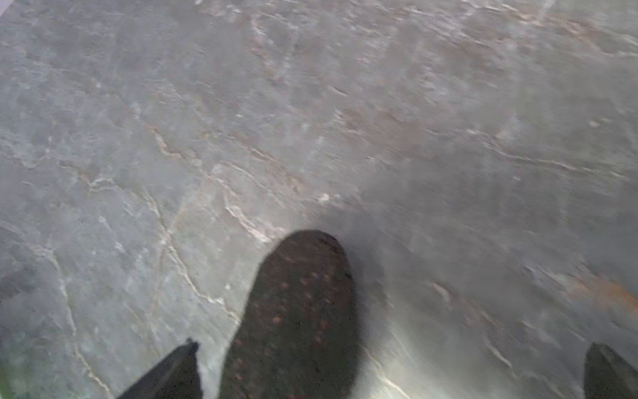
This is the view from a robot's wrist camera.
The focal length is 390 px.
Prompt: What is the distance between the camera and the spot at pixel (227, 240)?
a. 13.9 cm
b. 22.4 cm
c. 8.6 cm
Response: b. 22.4 cm

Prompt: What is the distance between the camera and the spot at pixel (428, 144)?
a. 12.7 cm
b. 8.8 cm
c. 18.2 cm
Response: c. 18.2 cm

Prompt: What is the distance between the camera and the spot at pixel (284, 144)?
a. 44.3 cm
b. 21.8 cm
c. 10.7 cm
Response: b. 21.8 cm

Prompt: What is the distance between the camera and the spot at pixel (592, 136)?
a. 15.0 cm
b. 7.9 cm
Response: a. 15.0 cm

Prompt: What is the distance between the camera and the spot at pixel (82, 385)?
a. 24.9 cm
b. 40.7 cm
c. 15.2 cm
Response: a. 24.9 cm

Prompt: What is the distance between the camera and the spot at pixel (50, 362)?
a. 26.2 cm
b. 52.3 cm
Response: a. 26.2 cm

